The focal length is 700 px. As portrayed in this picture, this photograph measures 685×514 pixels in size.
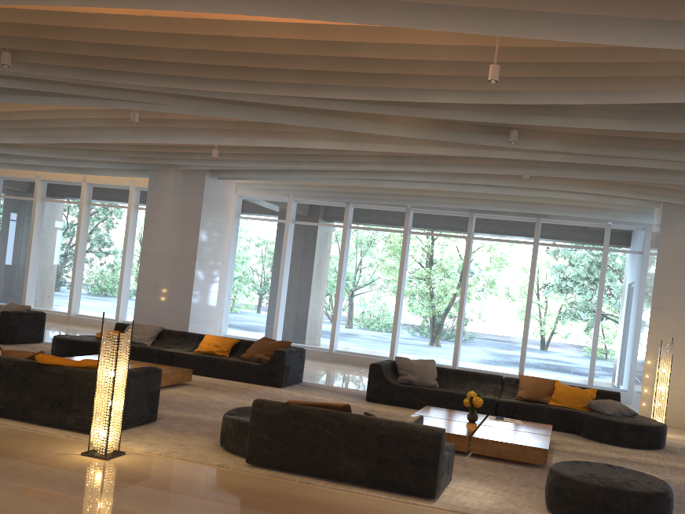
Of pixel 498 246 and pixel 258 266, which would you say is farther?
pixel 258 266

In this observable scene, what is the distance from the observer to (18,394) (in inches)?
264

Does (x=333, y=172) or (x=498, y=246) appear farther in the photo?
(x=498, y=246)

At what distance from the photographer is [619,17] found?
4.82 metres

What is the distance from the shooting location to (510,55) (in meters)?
6.13

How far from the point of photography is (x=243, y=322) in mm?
16267

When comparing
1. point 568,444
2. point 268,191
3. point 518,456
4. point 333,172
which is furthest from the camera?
point 268,191

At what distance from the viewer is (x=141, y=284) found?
46.3ft

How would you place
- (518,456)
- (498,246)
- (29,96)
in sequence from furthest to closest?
1. (498,246)
2. (29,96)
3. (518,456)

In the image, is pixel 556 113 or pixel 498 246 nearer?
pixel 556 113

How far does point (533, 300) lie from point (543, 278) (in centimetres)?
49

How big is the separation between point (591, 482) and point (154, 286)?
10567 mm

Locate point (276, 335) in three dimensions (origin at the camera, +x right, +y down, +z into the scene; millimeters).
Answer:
(-1476, 1784, 15745)

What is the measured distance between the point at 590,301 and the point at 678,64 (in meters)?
8.84

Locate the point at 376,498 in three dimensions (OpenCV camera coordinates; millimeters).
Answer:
(267, 1901, 5383)

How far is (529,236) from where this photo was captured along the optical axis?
47.1 ft

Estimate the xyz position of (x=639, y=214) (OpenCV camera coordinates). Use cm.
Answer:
(557, -81, 1283)

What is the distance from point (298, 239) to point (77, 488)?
1126cm

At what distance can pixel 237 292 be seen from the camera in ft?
53.7

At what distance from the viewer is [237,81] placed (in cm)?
737

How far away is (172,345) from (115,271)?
6410 millimetres

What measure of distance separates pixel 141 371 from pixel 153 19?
3.39 metres

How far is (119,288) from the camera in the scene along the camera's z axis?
674 inches
